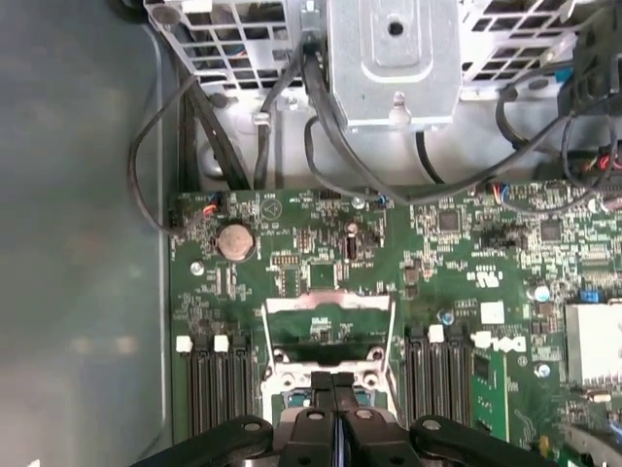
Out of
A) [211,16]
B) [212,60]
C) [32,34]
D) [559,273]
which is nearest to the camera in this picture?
[32,34]

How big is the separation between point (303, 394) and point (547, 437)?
0.134 metres

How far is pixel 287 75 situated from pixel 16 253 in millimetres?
152

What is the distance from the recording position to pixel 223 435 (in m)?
0.101

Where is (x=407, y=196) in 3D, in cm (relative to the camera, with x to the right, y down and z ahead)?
(5.3, -2.2, 20.7)

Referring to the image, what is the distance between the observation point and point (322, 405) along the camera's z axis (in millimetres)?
128

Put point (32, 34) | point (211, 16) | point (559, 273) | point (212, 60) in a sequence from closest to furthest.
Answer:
point (32, 34)
point (211, 16)
point (212, 60)
point (559, 273)

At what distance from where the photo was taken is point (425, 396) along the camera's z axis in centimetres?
21.5

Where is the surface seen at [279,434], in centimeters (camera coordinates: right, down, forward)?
(-0.8, 5.6, 11.0)

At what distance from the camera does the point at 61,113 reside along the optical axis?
0.451 ft

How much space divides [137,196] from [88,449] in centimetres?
10.9

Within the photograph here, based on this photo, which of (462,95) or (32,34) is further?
(462,95)

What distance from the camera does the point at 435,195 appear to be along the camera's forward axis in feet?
0.700

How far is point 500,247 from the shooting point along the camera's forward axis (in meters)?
0.219

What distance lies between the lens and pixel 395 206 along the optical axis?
22.3 cm

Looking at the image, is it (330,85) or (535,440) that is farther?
(535,440)

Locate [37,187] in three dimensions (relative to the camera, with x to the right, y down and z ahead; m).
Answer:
(-0.088, -0.016, 0.124)

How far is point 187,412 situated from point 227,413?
0.95 inches

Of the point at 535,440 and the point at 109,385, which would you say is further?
the point at 535,440

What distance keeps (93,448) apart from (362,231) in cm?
16.1

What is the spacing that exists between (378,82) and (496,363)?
0.145m

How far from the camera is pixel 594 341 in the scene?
0.206 m

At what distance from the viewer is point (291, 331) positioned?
8.70 inches
